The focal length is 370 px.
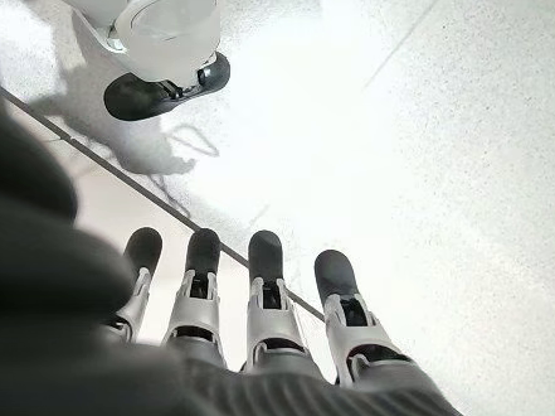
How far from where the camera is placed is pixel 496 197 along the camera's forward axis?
27.42 inches

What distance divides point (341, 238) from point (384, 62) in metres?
0.279

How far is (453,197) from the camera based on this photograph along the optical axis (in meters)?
0.689

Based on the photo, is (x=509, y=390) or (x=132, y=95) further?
(x=509, y=390)

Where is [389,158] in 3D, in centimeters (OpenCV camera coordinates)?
(17.4, -7.7, 66.1)

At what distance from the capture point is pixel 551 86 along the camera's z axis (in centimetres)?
65.7

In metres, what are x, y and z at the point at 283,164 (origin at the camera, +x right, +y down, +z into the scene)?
(0.008, -0.071, 0.640)

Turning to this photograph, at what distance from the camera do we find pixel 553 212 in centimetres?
71.2

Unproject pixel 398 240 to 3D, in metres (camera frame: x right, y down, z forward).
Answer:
(0.202, 0.057, 0.696)

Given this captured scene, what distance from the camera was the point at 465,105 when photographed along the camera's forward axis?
25.67 inches

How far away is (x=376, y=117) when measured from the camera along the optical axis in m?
0.641

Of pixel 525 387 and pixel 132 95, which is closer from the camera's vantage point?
pixel 132 95

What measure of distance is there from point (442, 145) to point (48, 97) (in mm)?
627

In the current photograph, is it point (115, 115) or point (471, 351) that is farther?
point (471, 351)

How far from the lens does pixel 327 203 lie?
66.6 centimetres

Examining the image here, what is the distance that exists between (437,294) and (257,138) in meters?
0.426

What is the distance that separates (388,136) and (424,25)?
0.514 feet

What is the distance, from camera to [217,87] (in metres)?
0.569

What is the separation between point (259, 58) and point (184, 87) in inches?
5.13

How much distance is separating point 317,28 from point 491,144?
32.6 centimetres

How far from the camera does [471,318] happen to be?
2.450 ft
